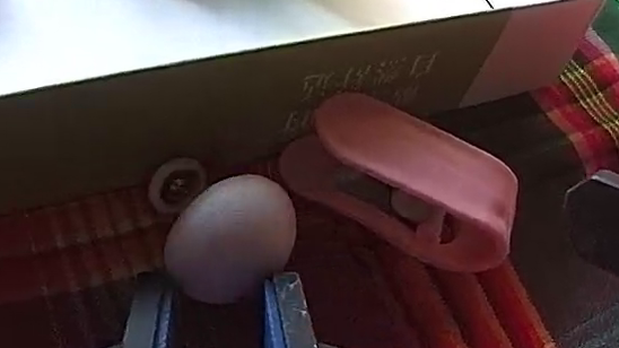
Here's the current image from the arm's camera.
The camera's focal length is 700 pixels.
After a quarter turn to the right, which edge would the pink clip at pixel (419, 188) be closer to, the top or bottom?
Answer: Bottom.
The pink clip should sit in the middle of the final image. Adding canvas is not allowed, only trimming: which side, right or left?
Answer: Left.
